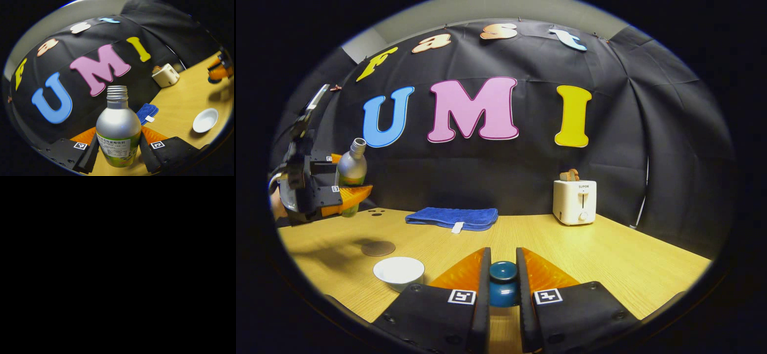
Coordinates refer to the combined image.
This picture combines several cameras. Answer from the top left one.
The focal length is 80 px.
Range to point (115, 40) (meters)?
0.604

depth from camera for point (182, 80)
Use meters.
0.508

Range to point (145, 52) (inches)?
27.2

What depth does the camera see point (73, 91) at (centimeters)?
44.9

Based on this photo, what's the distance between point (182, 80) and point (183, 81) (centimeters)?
3.8

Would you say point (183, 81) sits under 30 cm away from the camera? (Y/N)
N

